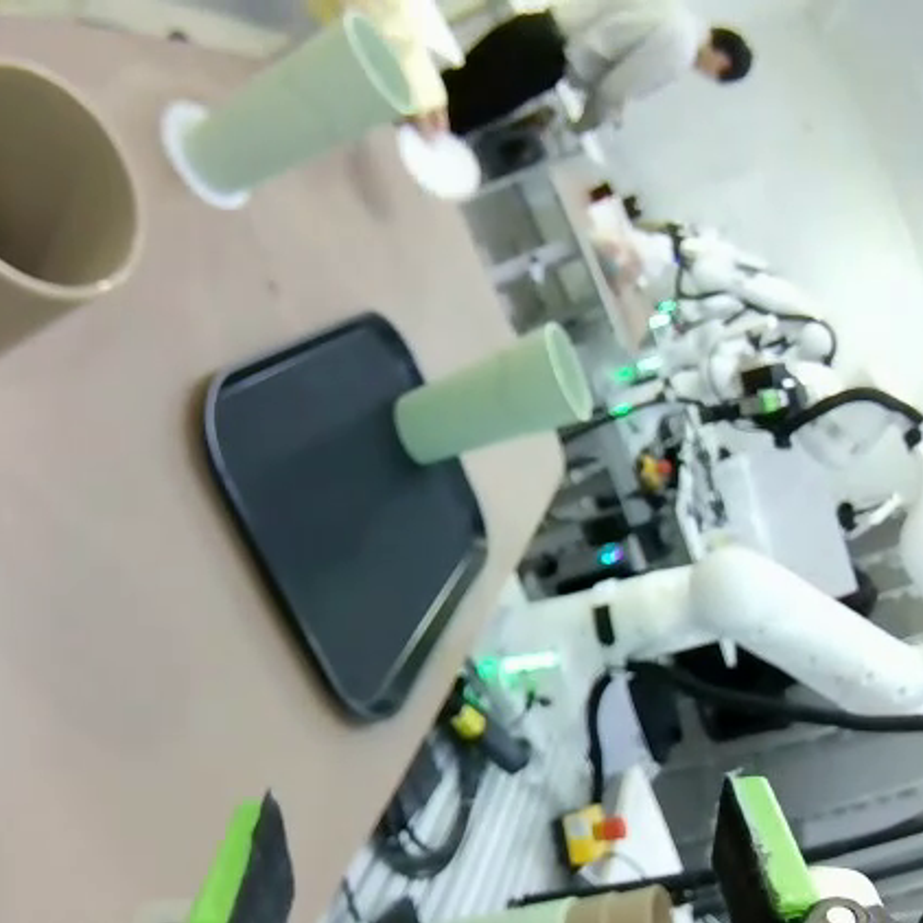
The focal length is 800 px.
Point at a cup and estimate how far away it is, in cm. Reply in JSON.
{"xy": [530, 388], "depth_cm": 64.2}
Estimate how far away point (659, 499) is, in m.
2.504
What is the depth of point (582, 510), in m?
2.709
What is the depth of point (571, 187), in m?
2.298
